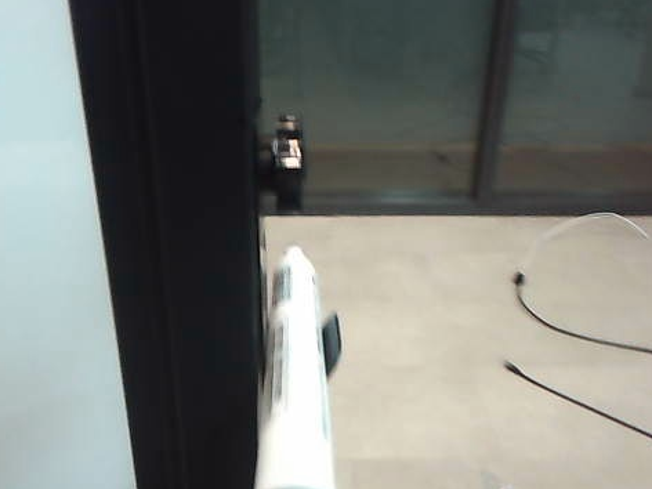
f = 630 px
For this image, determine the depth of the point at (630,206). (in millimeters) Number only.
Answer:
2361
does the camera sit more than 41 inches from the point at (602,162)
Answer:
Yes.
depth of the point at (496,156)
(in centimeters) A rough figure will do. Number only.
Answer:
224
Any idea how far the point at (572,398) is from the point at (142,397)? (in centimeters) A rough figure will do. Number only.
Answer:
144
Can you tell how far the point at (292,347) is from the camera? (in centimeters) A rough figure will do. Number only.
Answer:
15
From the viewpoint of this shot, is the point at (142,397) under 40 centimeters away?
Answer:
Yes.
